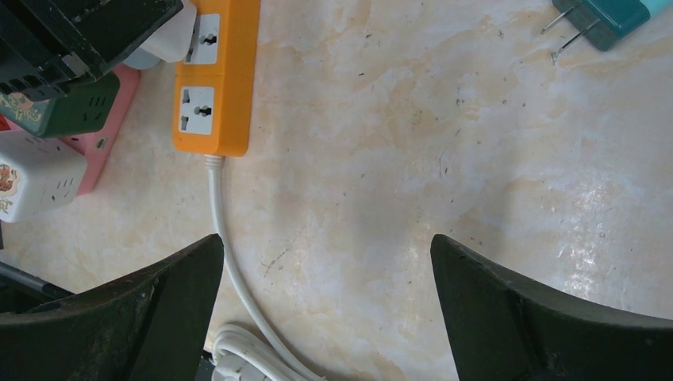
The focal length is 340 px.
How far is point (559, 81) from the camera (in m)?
0.180
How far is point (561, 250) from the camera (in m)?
0.185
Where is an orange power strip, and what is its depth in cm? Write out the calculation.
Location: (216, 69)
Opposite edges: (176, 72), (253, 79)
Apparent size = sqrt((253 - 176)**2 + (79 - 72)**2) = 77 px
Actual size ~ 5.7 cm
Distance = focal length * actual size / apparent size = 340 * 5.7 / 77 = 25.2 cm
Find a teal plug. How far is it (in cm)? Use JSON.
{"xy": [606, 19], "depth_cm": 15.1}
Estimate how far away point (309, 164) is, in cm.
24.7
